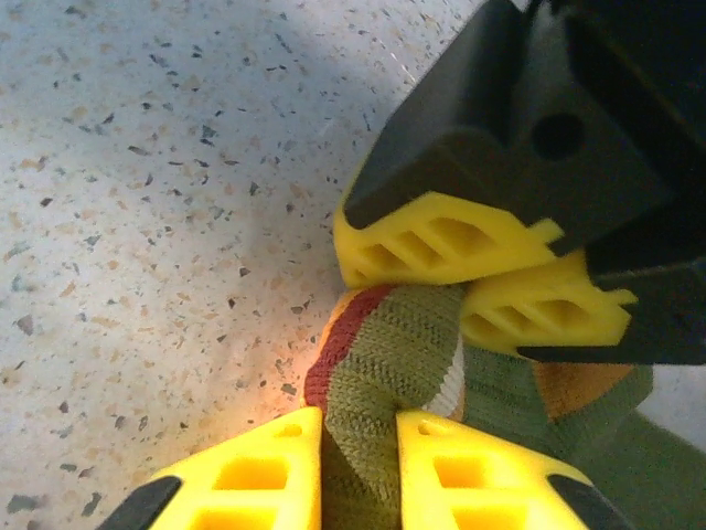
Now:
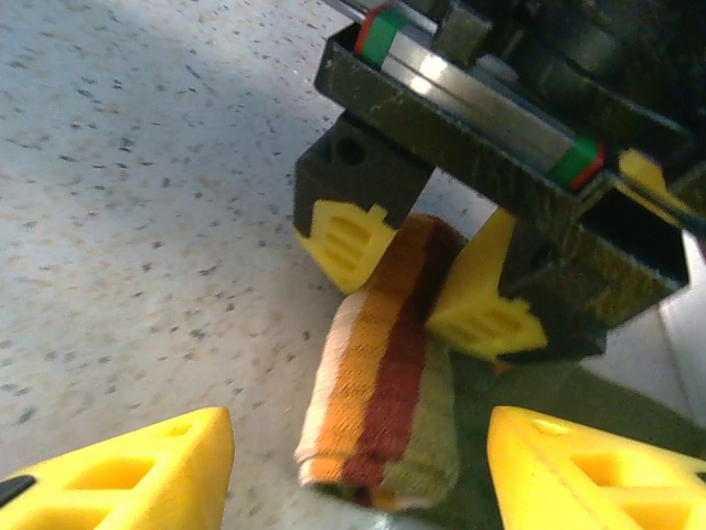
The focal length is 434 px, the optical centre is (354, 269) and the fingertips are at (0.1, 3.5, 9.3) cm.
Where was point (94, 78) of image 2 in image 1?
[169, 41]
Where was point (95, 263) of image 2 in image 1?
[171, 295]
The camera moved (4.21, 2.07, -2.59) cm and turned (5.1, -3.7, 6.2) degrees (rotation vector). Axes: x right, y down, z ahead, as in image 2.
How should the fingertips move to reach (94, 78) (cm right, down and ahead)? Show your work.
Same point in image 1: (169, 41)
Lens distortion: small
Corrected for the turn = (169, 41) rotated by (-5.1, 3.7, -6.2) degrees = (188, 111)
Parallax in x = 188 − 94 = 94 px
Pixels from centre = 188 − 354 = -166 px
Depth = (focal length × move right − pixels from centre × move ahead) ÷ parallax = (434 × 4.21 − (-166) × (-2.59)) ÷ 94 = (1827.14 − 429.94) ÷ 94 = 1397.2 ÷ 94 = 14.9 cm
Right of the camera ≈ -9.1 cm
Down from the camera ≈ -6.6 cm
Offset = (right, down, depth) − fingertips = (-9.1, -6.6, 14.9) − (0.1, 3.5, 9.3) = (-9.2, -10.1, 5.6) cm
Between the fingers? no
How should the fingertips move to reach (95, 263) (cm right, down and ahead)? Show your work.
Same point in image 1: (171, 295)
Lens distortion: small
Corrected for the turn = (171, 295) rotated by (-5.1, 3.7, -6.2) degrees = (207, 351)
Parallax in x = 207 − 95 = 112 px
Pixels from centre = 207 − 354 = -147 px
Depth = (focal length × move right − pixels from centre × move ahead) ÷ parallax = (434 × 4.21 − (-147) × (-2.59)) ÷ 112 = (1827.14 − 380.73) ÷ 112 = 1446.41 ÷ 112 = 12.9 cm
Right of the camera = (x − centre x) × depth ÷ focal length = (95 − 354) × 12.9 ÷ 434 = -7.7 cm
Down from the camera = (y − centre y) × depth ÷ focal length = (263 − 269) × 12.9 ÷ 434 = -0.2 cm
Offset = (right, down, depth) − fingertips = (-7.7, -0.2, 12.9) − (0.1, 3.5, 9.3) = (-7.8, -3.7, 3.6) cm
Between the fingers? no
